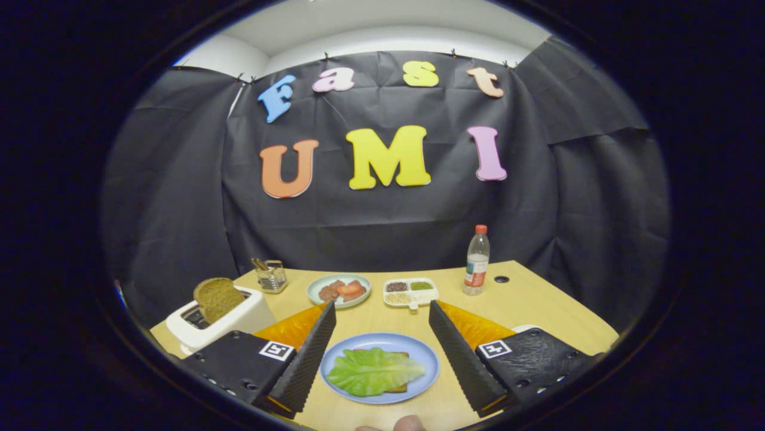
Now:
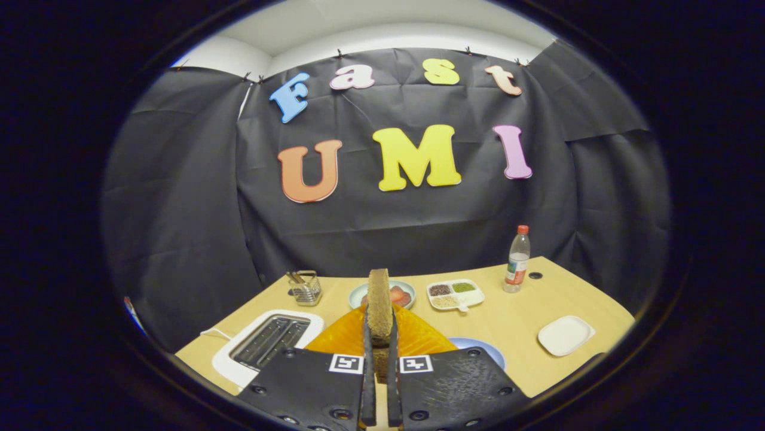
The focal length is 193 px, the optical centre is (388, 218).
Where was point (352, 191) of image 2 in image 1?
[324, 189]
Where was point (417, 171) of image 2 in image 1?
[387, 171]
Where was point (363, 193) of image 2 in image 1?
[334, 191]
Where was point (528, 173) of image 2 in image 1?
[502, 175]
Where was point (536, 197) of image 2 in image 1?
[513, 199]
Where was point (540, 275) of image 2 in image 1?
[507, 279]
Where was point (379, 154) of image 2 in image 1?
[351, 154]
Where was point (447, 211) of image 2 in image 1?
[415, 210]
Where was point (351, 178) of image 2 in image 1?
[324, 176]
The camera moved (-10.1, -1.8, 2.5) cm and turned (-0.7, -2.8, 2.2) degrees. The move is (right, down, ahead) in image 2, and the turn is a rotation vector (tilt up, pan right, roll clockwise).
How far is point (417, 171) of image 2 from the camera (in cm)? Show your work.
In image 1: (387, 171)
Lens distortion: too large to triangulate
Depth by eye ~ 80.2 cm
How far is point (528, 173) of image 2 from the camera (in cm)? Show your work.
In image 1: (502, 175)
Lens distortion: too large to triangulate
Depth by eye ~ 74.4 cm
